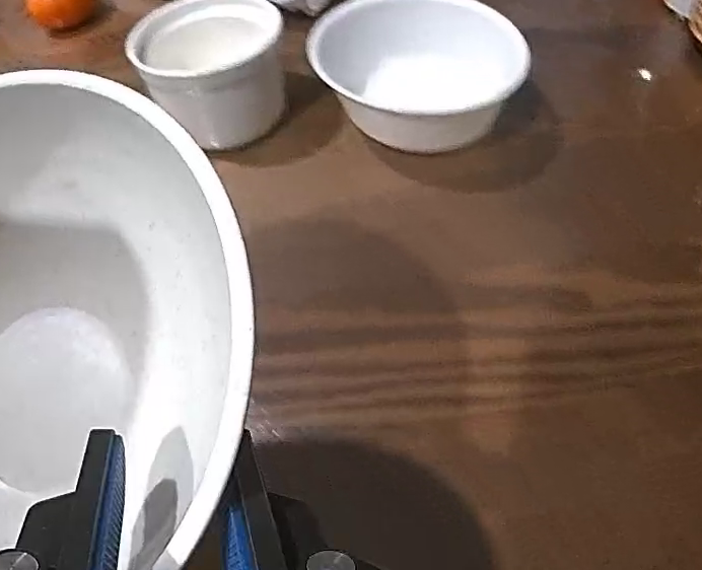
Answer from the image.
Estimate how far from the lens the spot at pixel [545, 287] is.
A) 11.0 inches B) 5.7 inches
A
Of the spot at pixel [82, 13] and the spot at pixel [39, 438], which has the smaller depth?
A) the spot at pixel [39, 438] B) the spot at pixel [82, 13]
A
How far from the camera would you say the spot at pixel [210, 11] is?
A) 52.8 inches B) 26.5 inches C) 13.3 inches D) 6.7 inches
C
